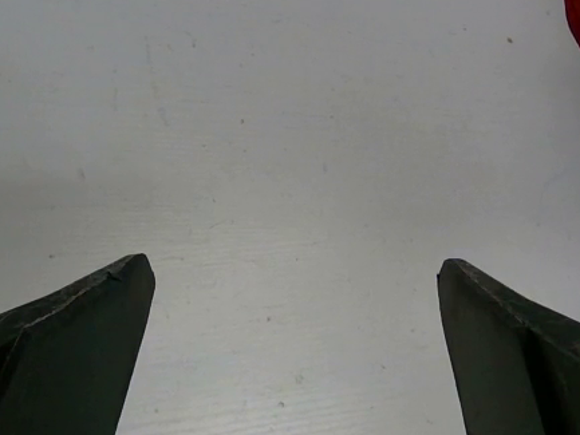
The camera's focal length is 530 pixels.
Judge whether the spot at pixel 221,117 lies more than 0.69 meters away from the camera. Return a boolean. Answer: false
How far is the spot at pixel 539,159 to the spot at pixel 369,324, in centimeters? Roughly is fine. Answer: roughly 24 centimeters
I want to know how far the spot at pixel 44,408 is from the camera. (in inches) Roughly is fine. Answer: Maybe 4 inches.
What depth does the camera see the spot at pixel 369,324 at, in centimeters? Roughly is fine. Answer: Close to 38 centimeters.
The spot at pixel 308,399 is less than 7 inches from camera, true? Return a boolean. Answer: false
